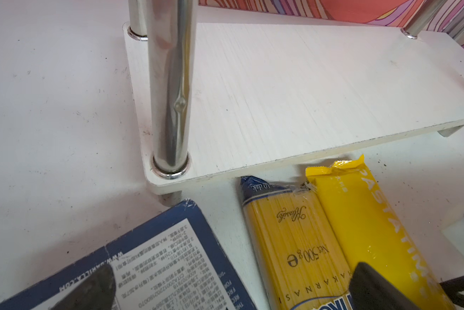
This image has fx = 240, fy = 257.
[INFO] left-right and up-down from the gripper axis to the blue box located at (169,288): Left: 3.5 centimeters, down: 4.3 centimeters.
